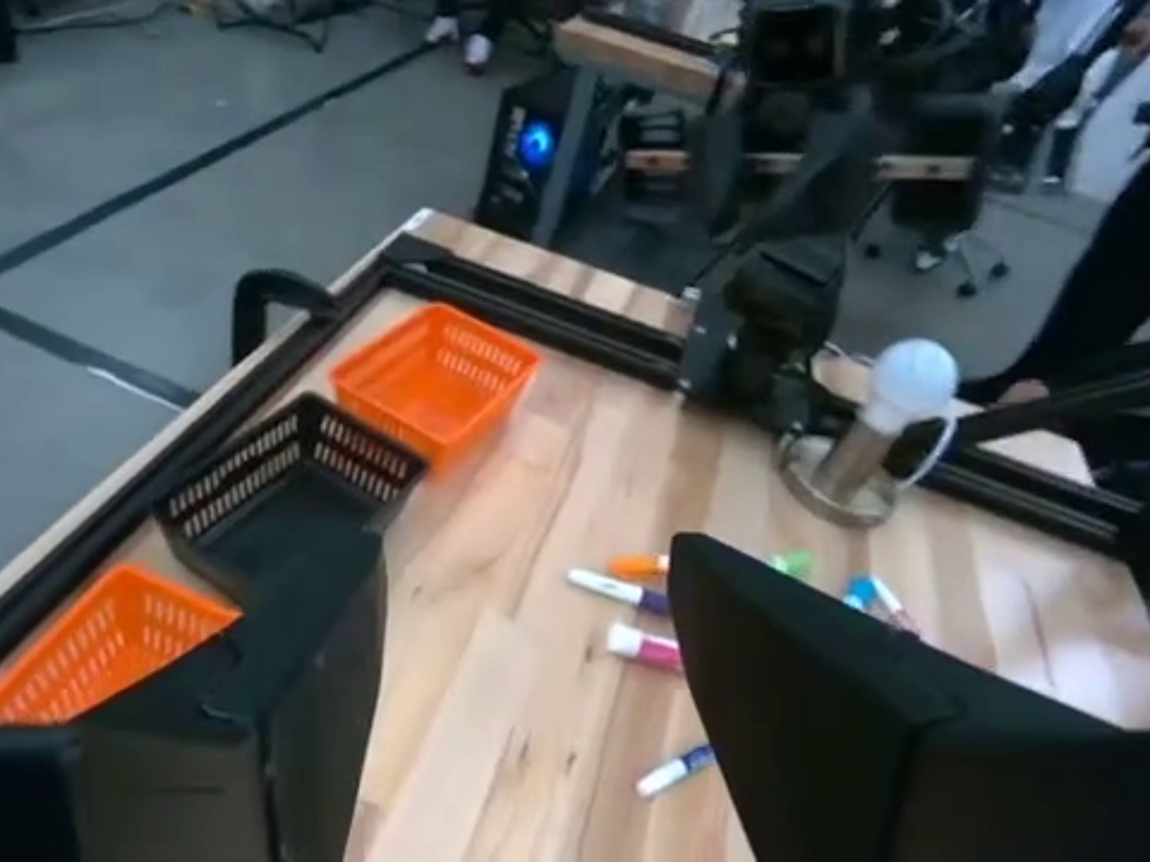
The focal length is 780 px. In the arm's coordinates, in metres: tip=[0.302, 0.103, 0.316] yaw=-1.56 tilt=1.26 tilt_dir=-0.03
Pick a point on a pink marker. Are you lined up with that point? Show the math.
Pink marker: pixel (633, 645)
Going straight down, the gripper lands: below the image
Offset right in the image ≈ 0.143 m
Offset up in the image ≈ 0.243 m
Image right, in the arm's axes = (cos(yaw), sin(yaw)) = (cos(-1.56), sin(-1.56)) = (0.011, -1.000)
Image up, in the arm's axes = (-sin(yaw), cos(yaw)) = (1.000, 0.011)
Move = offset right × image right + offset up × image up = 0.143 × (0.011, -1.000) + 0.243 × (1.000, 0.011) = (0.245, -0.140) m
Goal = tip + move = (0.302, 0.103) + (0.245, -0.140) = (0.547, -0.037) m
Length of the move = √(0.245² + (-0.140)²) = 0.282 m
Lined up (within 0.02 m)? 0.282 ≥ 0.02, so no
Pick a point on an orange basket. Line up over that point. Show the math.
Orange basket: pixel (137, 621)
Going straight down, the gripper lands: below the image
Offset right in the image ≈ -0.158 m
Offset up in the image ≈ 0.206 m
Image right, in the arm's axes = (cos(yaw), sin(yaw)) = (cos(-1.56), sin(-1.56)) = (0.011, -1.000)
Image up, in the arm's axes = (-sin(yaw), cos(yaw)) = (1.000, 0.011)
Move = offset right × image right + offset up × image up = -0.158 × (0.011, -1.000) + 0.206 × (1.000, 0.011) = (0.204, 0.160) m
Goal = tip + move = (0.302, 0.103) + (0.204, 0.160) = (0.506, 0.263) m
Length of the move = √(0.204² + 0.160²) = 0.259 m
Lined up to begin with (within 0.02 m)? 0.259 ≥ 0.02, so no
